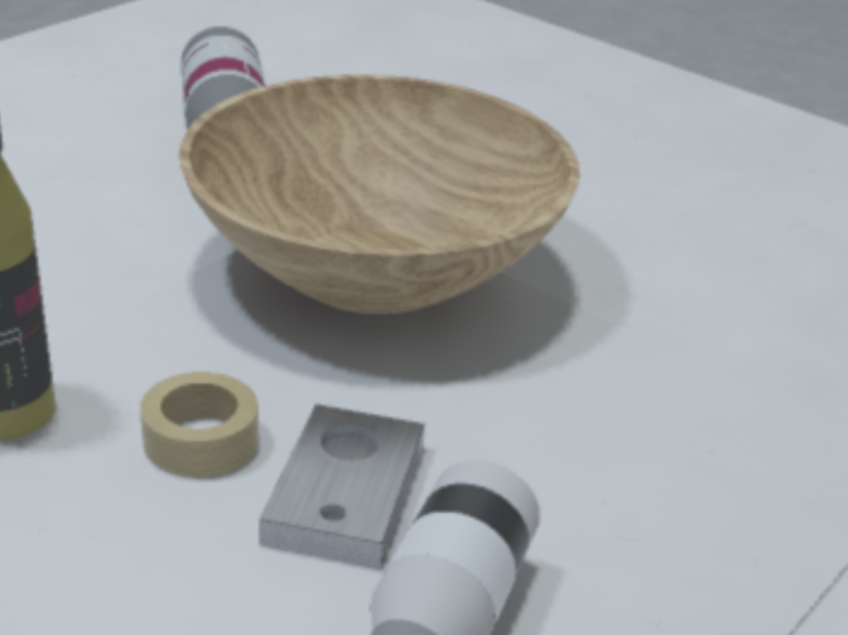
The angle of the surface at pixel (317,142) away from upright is 40°.
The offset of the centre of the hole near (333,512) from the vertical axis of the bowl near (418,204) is 8.0 inches.
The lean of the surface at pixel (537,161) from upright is 29°.
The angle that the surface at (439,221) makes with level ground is 40°.
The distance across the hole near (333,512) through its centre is 0.4 inches.
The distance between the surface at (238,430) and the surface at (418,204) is 8.7 inches.
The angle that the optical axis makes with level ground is 32°.
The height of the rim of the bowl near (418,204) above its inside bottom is 2.4 inches.
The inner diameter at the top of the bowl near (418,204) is 7.2 inches.
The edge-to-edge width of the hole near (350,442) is 1.0 inches.
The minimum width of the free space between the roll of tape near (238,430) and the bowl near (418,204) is 2.3 inches.
